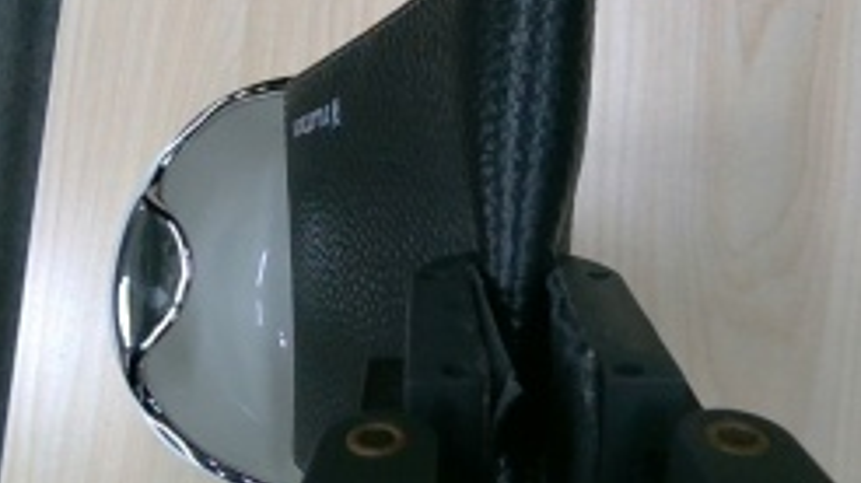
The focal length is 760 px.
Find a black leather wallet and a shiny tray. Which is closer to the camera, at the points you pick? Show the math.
Black leather wallet: at (460, 173), depth ≈ 11.8 cm
Shiny tray: at (215, 316), depth ≈ 21.6 cm
Comparison: 11.8 < 21.6
Closer to the camera: black leather wallet
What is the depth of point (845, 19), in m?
0.28
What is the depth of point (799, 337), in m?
0.26
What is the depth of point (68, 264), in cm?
37.5
